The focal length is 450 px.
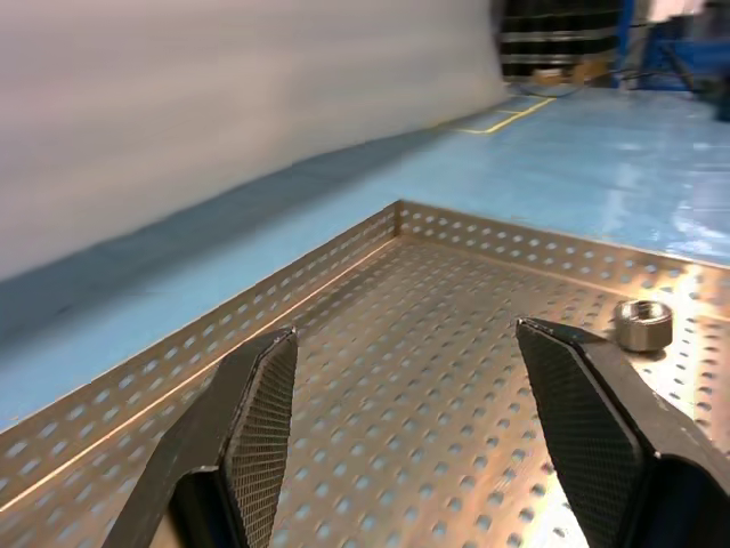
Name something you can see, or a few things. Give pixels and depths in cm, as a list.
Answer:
- roller (641, 323): 29.7 cm

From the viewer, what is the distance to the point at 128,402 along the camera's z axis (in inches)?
10.74

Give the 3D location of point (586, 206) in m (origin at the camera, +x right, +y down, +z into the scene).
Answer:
(0.253, -0.081, 0.512)

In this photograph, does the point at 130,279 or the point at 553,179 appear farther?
the point at 553,179

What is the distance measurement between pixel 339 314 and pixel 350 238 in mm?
97

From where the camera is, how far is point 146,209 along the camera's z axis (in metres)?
0.539

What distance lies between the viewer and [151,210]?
54.3 centimetres

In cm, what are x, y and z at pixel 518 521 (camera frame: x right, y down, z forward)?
(7.0, 11.2, 20.3)

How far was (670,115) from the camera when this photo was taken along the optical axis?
0.868m

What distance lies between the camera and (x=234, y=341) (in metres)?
0.326

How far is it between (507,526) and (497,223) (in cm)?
26.7

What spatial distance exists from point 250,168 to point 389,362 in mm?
445

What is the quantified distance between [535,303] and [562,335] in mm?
275

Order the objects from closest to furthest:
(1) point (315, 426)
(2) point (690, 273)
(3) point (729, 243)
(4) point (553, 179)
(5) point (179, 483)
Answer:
(5) point (179, 483) < (1) point (315, 426) < (2) point (690, 273) < (3) point (729, 243) < (4) point (553, 179)

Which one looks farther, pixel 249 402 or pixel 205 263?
pixel 205 263

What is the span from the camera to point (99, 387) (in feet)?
0.856

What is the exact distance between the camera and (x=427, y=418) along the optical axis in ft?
0.838

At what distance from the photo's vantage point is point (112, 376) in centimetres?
26.5
